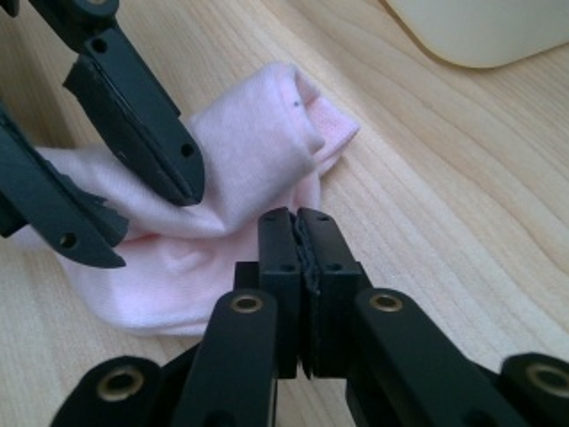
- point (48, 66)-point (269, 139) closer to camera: Point (269, 139).
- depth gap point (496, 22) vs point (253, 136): 4 cm.
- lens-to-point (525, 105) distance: 16 cm.
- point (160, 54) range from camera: 16 cm.
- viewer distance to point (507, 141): 15 cm.
